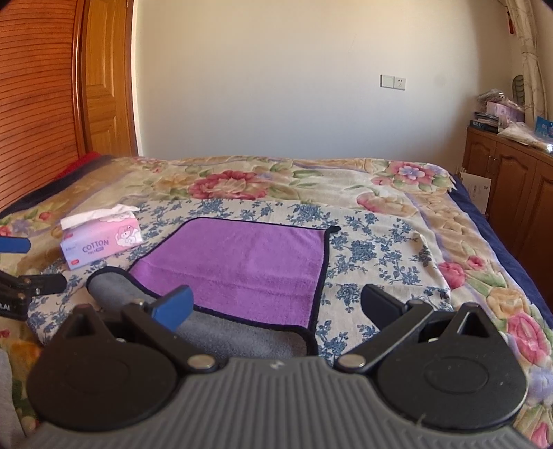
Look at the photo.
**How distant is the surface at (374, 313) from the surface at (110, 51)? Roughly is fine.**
2.14 m

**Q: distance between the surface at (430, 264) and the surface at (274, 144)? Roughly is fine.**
1.47 m

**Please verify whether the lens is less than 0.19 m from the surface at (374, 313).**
yes

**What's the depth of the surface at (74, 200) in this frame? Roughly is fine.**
0.61 m

